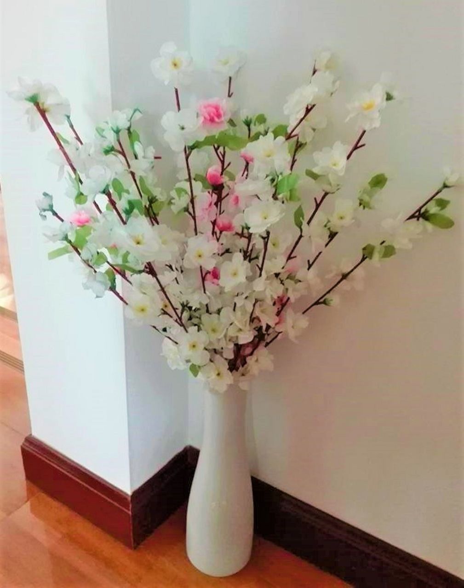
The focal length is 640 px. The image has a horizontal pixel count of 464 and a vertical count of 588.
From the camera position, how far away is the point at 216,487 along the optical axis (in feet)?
4.40

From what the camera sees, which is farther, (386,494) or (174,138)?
(386,494)

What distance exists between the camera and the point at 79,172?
101cm

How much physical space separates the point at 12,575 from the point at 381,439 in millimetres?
862

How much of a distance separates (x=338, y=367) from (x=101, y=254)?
0.52 metres

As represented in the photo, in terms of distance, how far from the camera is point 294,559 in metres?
1.48

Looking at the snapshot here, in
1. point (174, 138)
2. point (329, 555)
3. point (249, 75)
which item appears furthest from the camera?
point (329, 555)

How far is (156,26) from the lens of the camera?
1.13m

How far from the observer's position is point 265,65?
1.13m

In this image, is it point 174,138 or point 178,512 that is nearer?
point 174,138

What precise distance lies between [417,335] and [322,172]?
0.38 meters

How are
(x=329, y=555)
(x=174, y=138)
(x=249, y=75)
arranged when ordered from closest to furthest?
1. (x=174, y=138)
2. (x=249, y=75)
3. (x=329, y=555)

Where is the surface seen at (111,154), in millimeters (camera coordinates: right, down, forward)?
(-191, -223, 1021)

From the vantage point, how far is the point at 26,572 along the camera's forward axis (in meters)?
1.42

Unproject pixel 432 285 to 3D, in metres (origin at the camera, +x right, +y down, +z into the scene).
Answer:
(0.34, -0.01, 1.10)

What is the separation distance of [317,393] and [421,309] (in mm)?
306

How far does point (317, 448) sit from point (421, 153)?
0.67 metres

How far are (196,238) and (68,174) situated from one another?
0.86 ft

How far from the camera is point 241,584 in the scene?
4.61ft

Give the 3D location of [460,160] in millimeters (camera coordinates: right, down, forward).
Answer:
(358, -209, 1002)

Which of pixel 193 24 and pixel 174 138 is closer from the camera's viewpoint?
pixel 174 138

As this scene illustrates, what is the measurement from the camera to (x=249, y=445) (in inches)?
58.7

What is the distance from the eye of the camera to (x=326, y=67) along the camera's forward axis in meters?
1.01
